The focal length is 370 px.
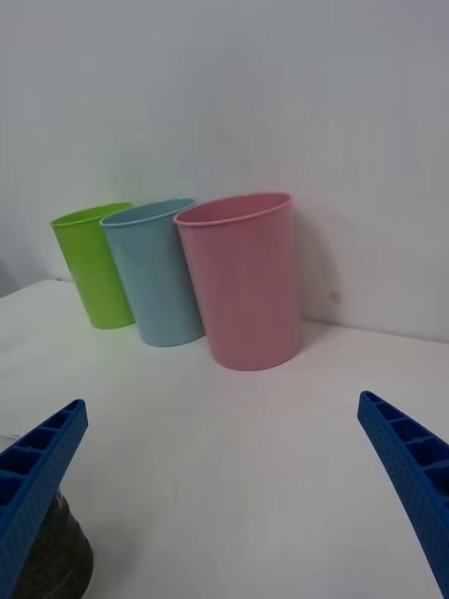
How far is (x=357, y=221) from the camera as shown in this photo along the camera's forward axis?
1.681 ft

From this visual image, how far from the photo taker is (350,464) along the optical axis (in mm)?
361

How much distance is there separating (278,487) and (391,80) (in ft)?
1.509

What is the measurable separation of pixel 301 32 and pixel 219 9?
12.9 cm

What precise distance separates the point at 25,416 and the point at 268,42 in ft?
2.027

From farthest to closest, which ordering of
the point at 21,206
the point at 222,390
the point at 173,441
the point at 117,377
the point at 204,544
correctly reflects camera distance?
the point at 21,206 > the point at 117,377 > the point at 222,390 > the point at 173,441 > the point at 204,544

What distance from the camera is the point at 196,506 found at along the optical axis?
1.148 ft

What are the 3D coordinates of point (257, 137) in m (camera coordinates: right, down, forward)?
(0.055, -0.245, 0.544)

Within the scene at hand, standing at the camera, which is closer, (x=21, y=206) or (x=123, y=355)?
(x=123, y=355)

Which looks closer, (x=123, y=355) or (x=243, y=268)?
(x=243, y=268)

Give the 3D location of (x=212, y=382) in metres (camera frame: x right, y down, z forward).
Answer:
(-0.011, 0.114, 0.525)

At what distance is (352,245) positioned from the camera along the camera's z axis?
0.532 metres

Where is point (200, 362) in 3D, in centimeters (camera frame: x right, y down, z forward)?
(-3.1, 9.4, 57.6)

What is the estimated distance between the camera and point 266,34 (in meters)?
0.475

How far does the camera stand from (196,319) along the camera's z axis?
2.074ft

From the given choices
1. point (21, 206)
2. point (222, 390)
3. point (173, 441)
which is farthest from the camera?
point (21, 206)

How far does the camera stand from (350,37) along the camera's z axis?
42.3 centimetres

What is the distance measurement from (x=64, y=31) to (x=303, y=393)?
2.503 ft

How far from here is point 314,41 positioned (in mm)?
446

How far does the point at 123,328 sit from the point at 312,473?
487mm

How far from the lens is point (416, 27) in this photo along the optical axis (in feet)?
1.263

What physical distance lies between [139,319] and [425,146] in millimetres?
488

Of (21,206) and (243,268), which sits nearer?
(243,268)
